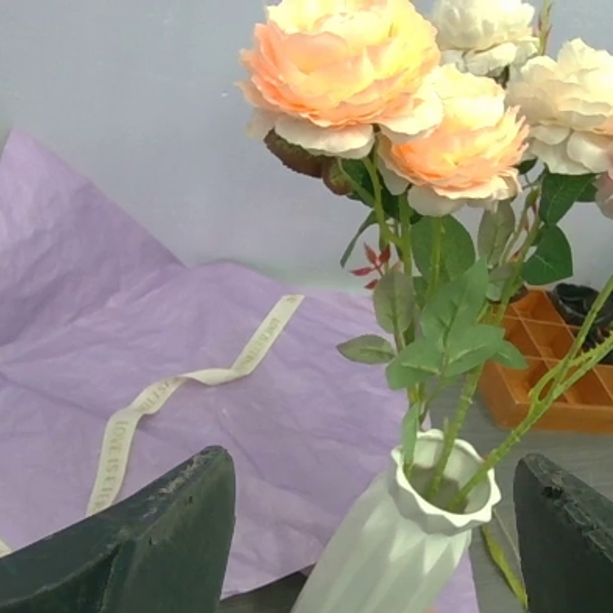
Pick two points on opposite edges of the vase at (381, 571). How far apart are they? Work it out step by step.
Actual size ≈ 7.6 cm
Edges: (332, 538), (430, 605)
Size in pixels = √((430 - 332)² + (605 - 538)²) = 119 px
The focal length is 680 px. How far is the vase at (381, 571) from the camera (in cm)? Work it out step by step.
Depth = focal length · actual size / size in pixels = 680 · 7.6 / 119 = 43.4 cm
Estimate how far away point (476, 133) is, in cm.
26.8
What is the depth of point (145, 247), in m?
0.755
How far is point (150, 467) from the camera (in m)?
0.594
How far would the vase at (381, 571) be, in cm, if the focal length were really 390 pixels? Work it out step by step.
Depth = focal length · actual size / size in pixels = 390 · 7.6 / 119 = 24.9 cm
